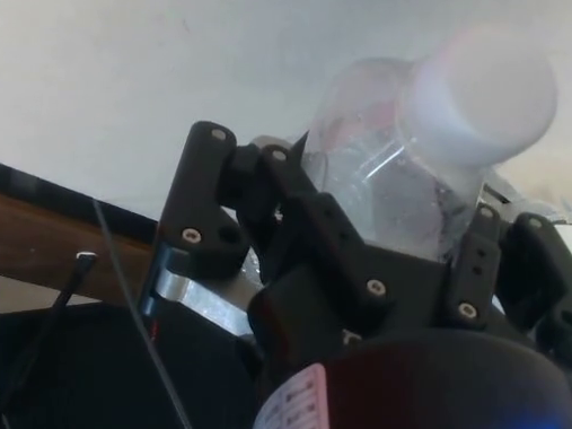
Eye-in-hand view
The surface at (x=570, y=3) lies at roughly 36.6 centimeters from the camera.
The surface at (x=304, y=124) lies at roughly 51.1 centimeters from the camera.
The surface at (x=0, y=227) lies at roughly 93.9 centimeters from the camera.
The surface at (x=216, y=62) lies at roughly 44.0 centimeters from the camera.
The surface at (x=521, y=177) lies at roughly 54.4 centimeters from the camera.
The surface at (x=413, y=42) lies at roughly 40.7 centimeters from the camera.
